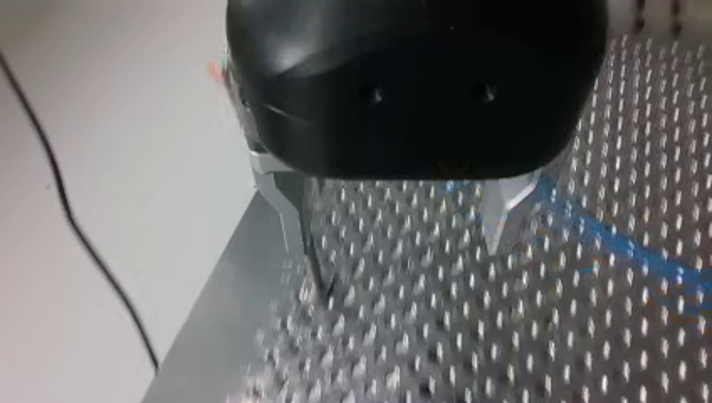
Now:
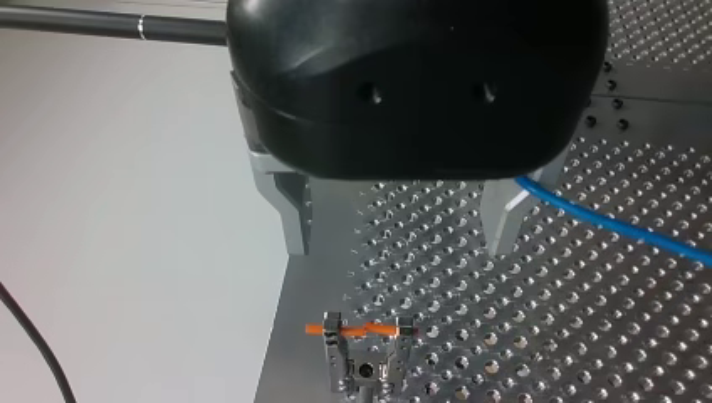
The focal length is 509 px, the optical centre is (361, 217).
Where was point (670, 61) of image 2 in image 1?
out of view
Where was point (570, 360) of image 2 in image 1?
[547, 242]
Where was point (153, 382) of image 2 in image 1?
[151, 211]
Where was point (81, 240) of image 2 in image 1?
[118, 97]
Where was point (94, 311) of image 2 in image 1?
[116, 152]
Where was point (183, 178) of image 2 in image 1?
[216, 56]
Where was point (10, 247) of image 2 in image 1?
[59, 97]
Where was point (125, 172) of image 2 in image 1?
[167, 47]
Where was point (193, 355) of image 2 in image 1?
[190, 195]
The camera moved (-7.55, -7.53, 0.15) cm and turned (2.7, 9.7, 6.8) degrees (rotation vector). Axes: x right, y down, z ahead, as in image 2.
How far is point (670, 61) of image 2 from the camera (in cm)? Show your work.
Match in image 1: out of view, so can't triangulate
Estimated depth ~ 55.3 cm
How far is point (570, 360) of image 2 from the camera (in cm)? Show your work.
Match in image 1: (547, 242)
Lens distortion: small
With the camera's turn undone = (547, 242) rotated by (-2.7, -9.7, -6.8) degrees = (458, 248)
Parallax in x = 458 - 570 = -112 px
Pixels from centre = 458 - 361 = 97 px
Depth = (focal length * move right - pixels from centre * move ahead) / parallax = (509 * (-7.55) - 97 * 0.15) / (-112) = (-3842.95 - 14.55) / (-112) = -3857.5 / (-112) = 34.4 cm
